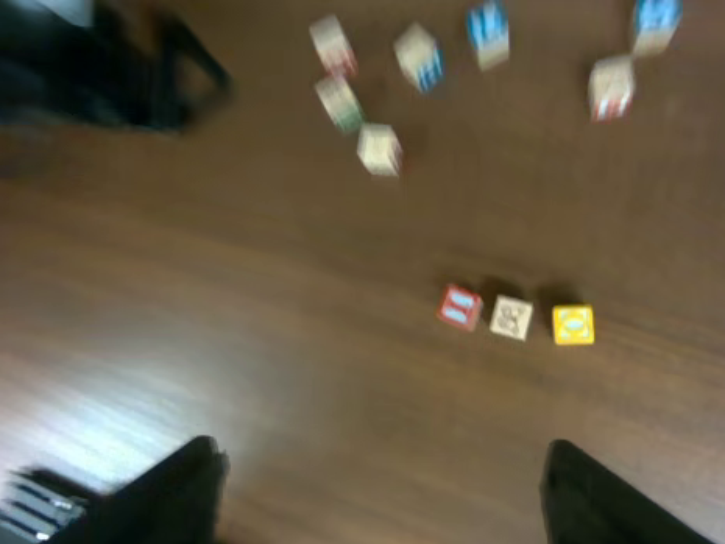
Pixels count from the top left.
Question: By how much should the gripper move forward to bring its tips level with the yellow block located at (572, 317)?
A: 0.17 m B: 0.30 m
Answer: B

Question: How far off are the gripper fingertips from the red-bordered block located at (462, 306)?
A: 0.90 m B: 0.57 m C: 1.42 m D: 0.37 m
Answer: D

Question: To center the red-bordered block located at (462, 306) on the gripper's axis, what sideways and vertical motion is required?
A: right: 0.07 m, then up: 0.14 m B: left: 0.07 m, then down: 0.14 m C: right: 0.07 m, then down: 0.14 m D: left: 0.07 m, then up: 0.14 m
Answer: C

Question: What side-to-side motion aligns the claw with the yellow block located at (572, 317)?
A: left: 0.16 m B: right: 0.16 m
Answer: B

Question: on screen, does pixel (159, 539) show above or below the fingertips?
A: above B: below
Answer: B

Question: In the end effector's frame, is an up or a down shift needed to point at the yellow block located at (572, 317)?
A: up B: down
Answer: B

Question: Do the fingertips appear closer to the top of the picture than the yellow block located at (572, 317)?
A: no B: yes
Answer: A

